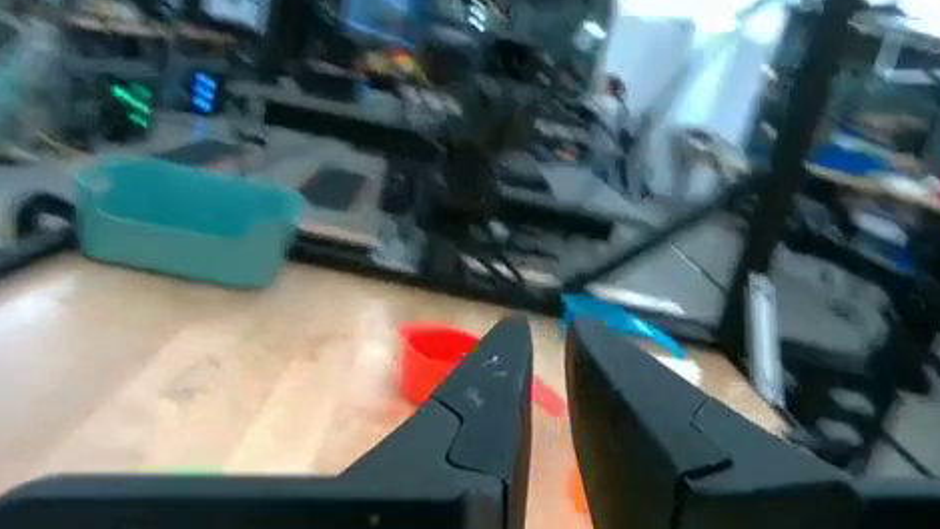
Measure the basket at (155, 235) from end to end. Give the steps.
Real span ≈ 19.8 cm
Endpoints: (76, 199), (290, 243)
Span in pixels = √((290 − 76)² + (243 − 199)²) = 218 px
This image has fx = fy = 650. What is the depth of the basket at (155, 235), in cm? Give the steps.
Depth = focal length × real span / span in pixels = 650 × 19.8 / 218 = 59.0 cm
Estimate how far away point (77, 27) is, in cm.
390.3
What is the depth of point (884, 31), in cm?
395.3
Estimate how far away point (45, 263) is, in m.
0.591
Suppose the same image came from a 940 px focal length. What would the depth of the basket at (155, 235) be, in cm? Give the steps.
Depth = focal length × real span / span in pixels = 940 × 19.8 / 218 = 85.4 cm
